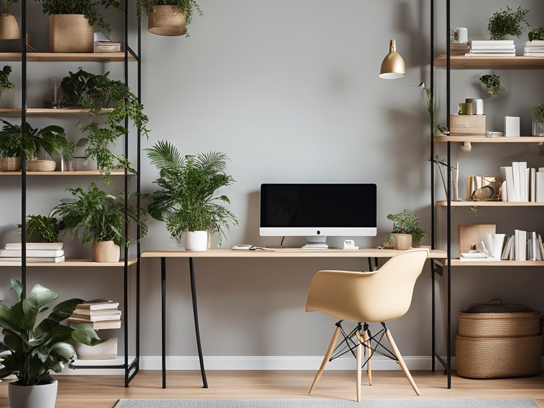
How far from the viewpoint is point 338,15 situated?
4031mm

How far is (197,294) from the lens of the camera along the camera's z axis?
4.10 meters

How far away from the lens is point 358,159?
13.3 feet

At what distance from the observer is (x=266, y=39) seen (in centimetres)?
405

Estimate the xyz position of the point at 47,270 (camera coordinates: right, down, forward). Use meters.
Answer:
(-1.49, 0.44, 4.13)

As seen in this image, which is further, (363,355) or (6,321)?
(363,355)

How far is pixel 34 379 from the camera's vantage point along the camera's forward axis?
312 centimetres

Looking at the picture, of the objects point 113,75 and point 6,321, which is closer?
point 6,321

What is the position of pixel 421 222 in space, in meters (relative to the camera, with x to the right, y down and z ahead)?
(1.01, 0.12, 4.04)

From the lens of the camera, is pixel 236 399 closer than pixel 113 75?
Yes

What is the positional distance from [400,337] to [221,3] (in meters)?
2.54

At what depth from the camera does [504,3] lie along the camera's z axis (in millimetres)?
3997

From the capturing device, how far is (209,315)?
4105 mm

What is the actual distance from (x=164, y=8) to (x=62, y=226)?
1.51 meters

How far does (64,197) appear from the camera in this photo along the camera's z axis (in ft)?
13.4

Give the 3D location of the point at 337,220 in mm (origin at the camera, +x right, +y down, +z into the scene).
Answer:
(420, 105, 3865)

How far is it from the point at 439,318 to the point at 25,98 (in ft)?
9.67

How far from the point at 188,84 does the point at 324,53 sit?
940 millimetres

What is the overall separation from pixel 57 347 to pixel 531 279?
2.98 m

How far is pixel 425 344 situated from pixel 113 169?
2.35m

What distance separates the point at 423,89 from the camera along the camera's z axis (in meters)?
4.02
